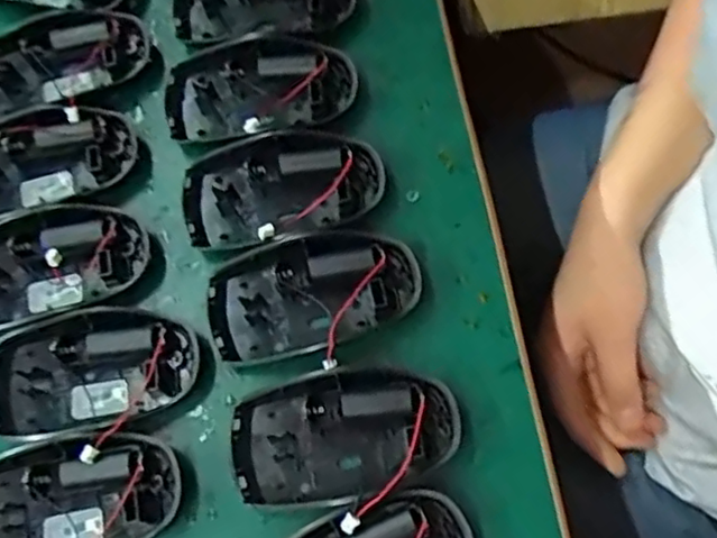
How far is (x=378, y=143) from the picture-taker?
0.398m

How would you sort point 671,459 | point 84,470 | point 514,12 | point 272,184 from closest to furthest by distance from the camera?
point 84,470, point 272,184, point 671,459, point 514,12

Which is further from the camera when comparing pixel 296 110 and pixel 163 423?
pixel 296 110

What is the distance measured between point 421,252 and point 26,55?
0.250 metres

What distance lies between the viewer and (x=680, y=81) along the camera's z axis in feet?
1.401

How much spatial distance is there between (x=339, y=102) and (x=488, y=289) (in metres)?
0.130

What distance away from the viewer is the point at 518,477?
1.126ft

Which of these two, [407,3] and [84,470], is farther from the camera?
[407,3]

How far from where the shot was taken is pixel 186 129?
1.337 feet

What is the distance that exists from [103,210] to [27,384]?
0.310 ft

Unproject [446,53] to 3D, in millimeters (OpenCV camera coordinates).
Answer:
(50, -123, 422)

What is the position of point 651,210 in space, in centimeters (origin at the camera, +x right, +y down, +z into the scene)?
(17.3, -3.5, 43.3)

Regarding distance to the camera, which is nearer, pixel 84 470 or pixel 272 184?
pixel 84 470

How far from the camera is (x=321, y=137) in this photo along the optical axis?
39.2 centimetres

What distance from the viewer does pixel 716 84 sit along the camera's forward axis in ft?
1.023

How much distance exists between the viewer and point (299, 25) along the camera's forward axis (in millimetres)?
418

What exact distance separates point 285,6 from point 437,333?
0.676 ft

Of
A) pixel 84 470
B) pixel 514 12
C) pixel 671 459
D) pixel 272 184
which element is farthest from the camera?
pixel 514 12

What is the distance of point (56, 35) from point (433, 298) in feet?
0.848

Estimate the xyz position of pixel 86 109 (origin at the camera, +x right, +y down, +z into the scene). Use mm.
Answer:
(-146, -86, 402)

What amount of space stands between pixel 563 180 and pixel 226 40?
9.49 inches

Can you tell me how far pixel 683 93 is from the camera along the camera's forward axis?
425 mm

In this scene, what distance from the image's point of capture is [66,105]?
0.402 metres
